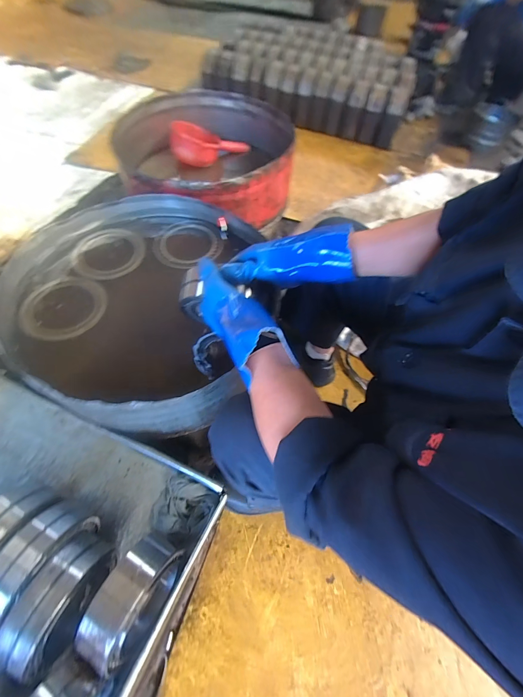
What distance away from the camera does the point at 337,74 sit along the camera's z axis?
139.4 cm

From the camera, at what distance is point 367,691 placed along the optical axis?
573 millimetres

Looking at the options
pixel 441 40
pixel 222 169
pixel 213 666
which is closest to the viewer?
pixel 213 666

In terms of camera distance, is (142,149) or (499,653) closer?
(499,653)

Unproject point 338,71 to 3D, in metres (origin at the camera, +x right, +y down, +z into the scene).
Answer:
(0.368, -1.325, 1.398)

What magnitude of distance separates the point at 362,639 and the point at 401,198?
1.07 m

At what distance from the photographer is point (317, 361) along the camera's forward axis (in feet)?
2.77

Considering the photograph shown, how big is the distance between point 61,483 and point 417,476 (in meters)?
0.71

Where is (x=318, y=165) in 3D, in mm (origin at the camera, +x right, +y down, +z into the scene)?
(267, -858, 1368)

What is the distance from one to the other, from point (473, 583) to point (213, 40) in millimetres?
2907

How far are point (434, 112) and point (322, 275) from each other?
192.4 centimetres

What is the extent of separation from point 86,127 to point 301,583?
7.790ft

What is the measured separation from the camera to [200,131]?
3.299 ft

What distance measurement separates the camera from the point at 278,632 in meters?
0.61

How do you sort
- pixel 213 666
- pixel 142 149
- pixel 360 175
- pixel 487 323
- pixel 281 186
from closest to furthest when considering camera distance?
pixel 487 323, pixel 213 666, pixel 281 186, pixel 142 149, pixel 360 175

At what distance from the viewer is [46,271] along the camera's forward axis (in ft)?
2.23

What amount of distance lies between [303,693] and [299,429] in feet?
2.10

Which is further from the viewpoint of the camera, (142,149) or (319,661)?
(142,149)

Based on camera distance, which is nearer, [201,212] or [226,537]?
[226,537]

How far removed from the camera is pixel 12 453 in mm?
645

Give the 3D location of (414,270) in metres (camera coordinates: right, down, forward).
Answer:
(0.212, -0.108, 0.404)

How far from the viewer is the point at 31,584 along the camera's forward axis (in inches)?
16.79

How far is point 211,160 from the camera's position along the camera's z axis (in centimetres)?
101.9
